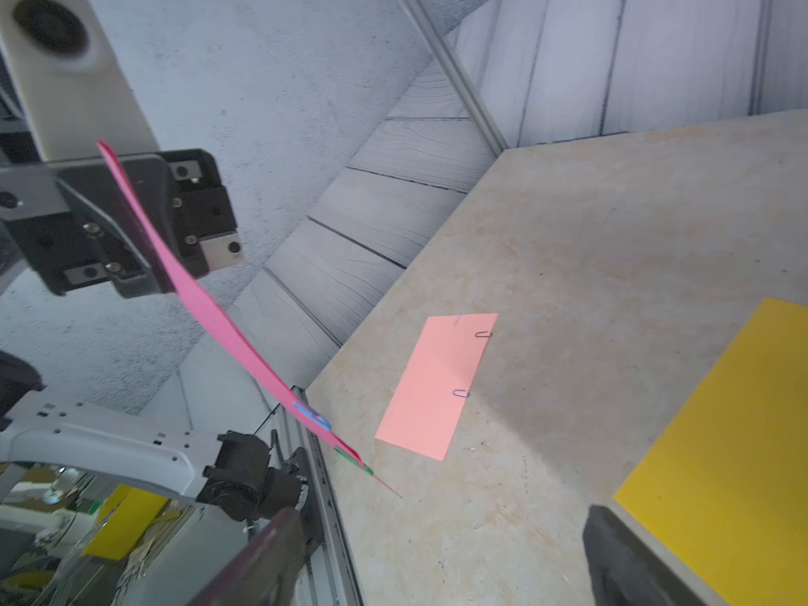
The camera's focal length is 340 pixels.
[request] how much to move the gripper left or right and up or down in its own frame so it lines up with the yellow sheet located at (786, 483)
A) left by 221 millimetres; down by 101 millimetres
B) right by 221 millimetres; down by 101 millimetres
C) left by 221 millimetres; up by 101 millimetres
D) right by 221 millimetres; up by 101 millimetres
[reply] B
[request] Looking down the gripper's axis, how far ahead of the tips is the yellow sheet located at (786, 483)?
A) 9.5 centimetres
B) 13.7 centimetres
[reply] A
